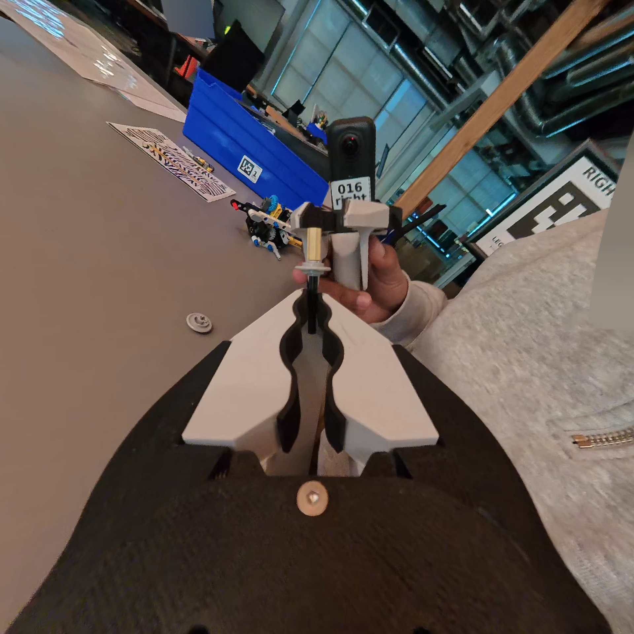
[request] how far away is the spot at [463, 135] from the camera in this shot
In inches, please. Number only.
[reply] 93.1
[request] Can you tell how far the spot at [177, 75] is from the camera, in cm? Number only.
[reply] 199.0
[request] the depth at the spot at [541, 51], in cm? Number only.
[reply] 205.3
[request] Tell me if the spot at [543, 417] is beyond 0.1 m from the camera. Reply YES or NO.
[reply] YES
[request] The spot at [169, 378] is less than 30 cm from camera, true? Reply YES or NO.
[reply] YES
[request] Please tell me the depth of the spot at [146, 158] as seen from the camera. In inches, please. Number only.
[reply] 13.3
